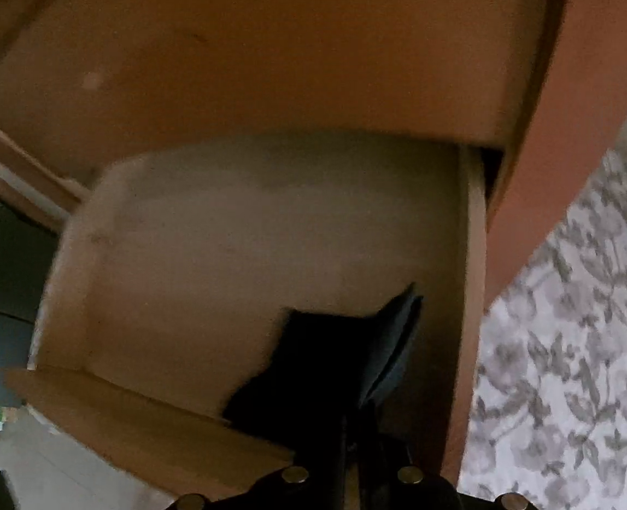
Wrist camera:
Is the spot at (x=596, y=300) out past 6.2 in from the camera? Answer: yes
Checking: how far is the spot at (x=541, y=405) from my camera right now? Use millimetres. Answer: Maybe 297 mm.
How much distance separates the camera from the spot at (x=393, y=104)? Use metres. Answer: About 0.150 m from the camera.
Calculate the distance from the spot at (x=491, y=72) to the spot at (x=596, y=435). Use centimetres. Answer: Close to 42.3 cm.
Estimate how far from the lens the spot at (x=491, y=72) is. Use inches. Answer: Somewhere near 4.5 in.
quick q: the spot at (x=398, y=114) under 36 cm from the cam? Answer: yes
